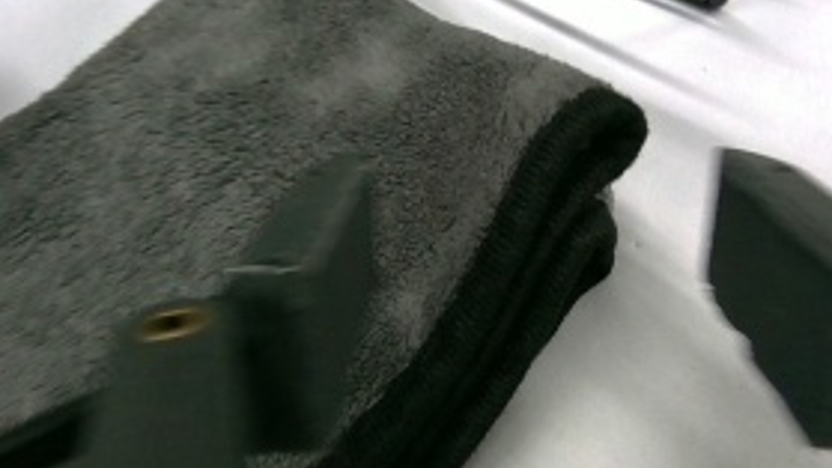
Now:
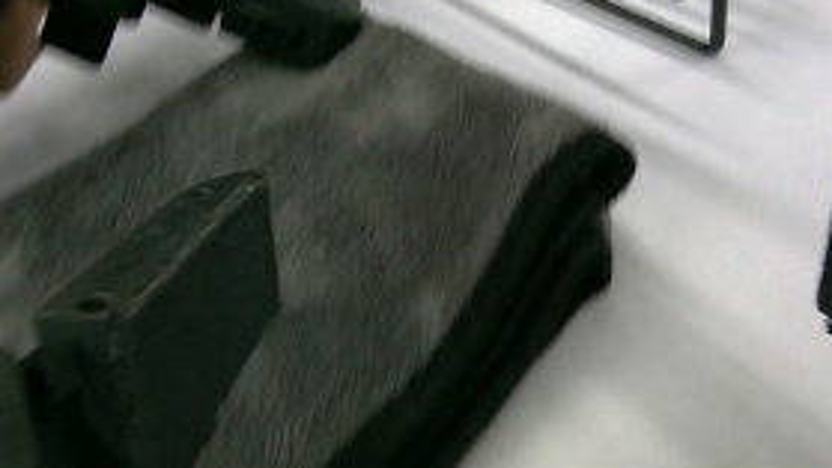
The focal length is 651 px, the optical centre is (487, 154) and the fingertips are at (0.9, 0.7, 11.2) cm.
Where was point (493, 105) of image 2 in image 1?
[474, 66]
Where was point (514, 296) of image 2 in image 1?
[507, 288]
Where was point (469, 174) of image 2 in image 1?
[451, 143]
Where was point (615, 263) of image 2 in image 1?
[619, 245]
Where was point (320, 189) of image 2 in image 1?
[275, 163]
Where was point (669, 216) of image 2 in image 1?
[677, 189]
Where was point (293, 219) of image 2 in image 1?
[240, 197]
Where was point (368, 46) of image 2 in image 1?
[327, 3]
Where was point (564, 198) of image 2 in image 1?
[564, 167]
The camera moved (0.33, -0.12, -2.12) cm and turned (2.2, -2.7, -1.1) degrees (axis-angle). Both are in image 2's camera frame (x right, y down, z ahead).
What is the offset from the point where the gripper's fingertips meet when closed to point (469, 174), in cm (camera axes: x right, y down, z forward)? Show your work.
Same point in image 1: (451, 143)
Lens distortion: small
Without the rotation = (451, 143) rotated by (-2.2, 2.7, 1.1) degrees = (482, 168)
Parallax in x = 482 - 469 = 13 px
Pixels from centre = 482 - 487 = -5 px
Depth = (focal length * move right - pixels from centre * move ahead) / parallax = (651 * 0.33 - (-5) * (-2.12)) / 13 = (214.83 - 10.6) / 13 = 204.23 / 13 = 15.7 cm
Right of the camera = (x - centre x) * depth / focal length = (469 - 487) * 15.7 / 651 = -0.4 cm
Down from the camera = (y - centre y) * depth / focal length = (174 - 154) * 15.7 / 651 = 0.5 cm
From the fingertips = (right, down, depth) - fingertips = (-0.4, 0.5, 15.7) - (0.9, 0.7, 11.2) = (-1.3, -0.2, 4.5) cm
Between the fingers? no
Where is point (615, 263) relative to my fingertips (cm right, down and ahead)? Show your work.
Same point in image 1: (619, 245)
Lens distortion: small
Without the rotation = (619, 245) rotated by (-2.2, 2.7, 1.1) degrees = (650, 275)
Parallax in x = 650 - 615 = 35 px
Pixels from centre = 650 - 487 = 163 px
Depth = (focal length * move right - pixels from centre * move ahead) / parallax = (651 * 0.33 - 163 * (-2.12)) / 35 = (214.83 - (-345.56)) / 35 = 560.39 / 35 = 16.0 cm
Right of the camera = (x - centre x) * depth / focal length = (615 - 487) * 16.0 / 651 = 3.1 cm
Down from the camera = (y - centre y) * depth / focal length = (263 - 154) * 16.0 / 651 = 2.7 cm
From the fingertips = (right, down, depth) - fingertips = (3.1, 2.7, 16.0) - (0.9, 0.7, 11.2) = (2.2, 2.0, 4.8) cm
Between the fingers? no
